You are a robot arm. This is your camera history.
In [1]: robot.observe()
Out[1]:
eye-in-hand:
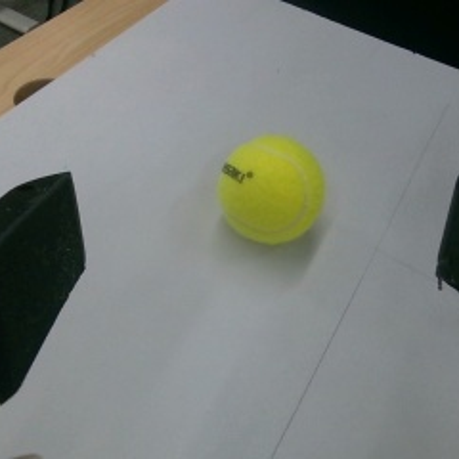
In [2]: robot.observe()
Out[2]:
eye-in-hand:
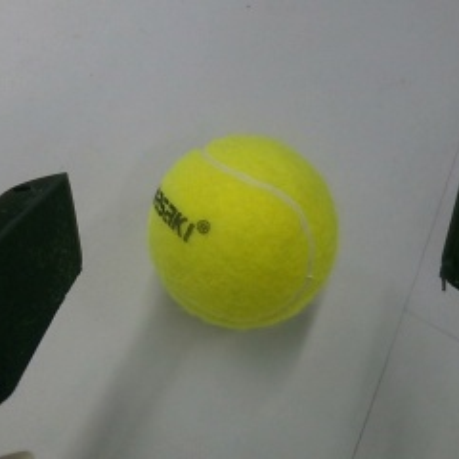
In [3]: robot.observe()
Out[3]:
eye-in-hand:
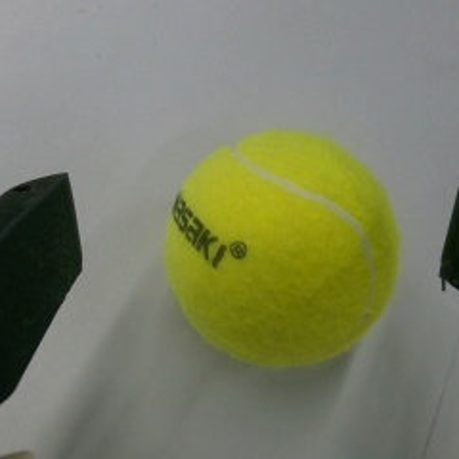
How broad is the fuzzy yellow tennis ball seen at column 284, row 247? 59 mm
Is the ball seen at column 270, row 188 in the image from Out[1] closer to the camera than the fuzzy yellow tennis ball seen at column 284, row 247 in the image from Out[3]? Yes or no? no
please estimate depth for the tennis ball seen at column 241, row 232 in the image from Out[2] 117 mm
